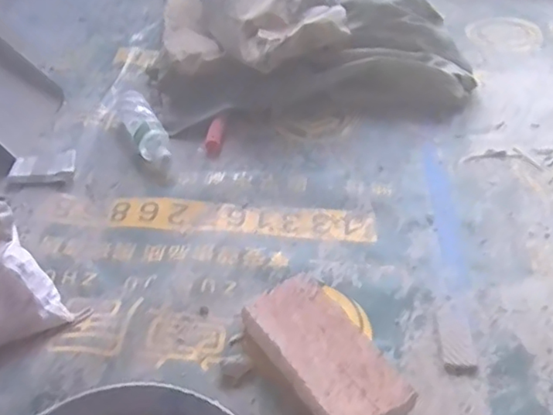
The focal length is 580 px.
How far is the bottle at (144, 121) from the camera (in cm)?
107.5
